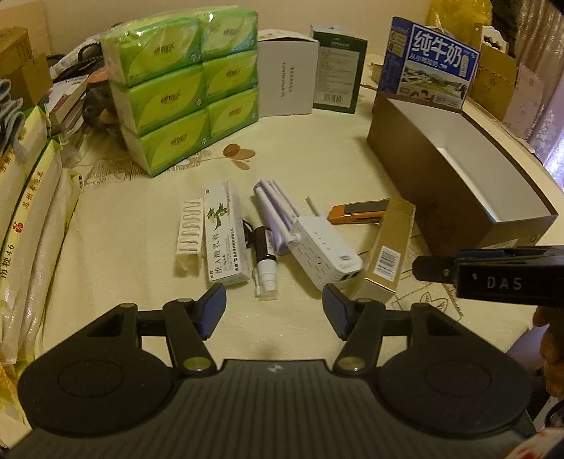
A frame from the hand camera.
<question>Where along the depth axis is the green-print carton at <224, 233>, counting from the camera?
[A] 13.6cm [B] 62.5cm [C] 29.1cm [D] 134.3cm</question>
<answer>[C]</answer>
<question>If you measured from the camera, how much farther would point <266, 77> be than the white pill strip at <189, 236>?
[A] 36.5cm [B] 20.4cm</question>
<answer>[B]</answer>
<question>The small spray bottle at <264, 254> is how far from the camera?
[A] 61.9cm [B] 29.5cm [C] 14.1cm</question>
<answer>[B]</answer>
<question>Point <299, 315> further away than point <427, 72>?
[A] Yes [B] No</question>
<answer>[B]</answer>
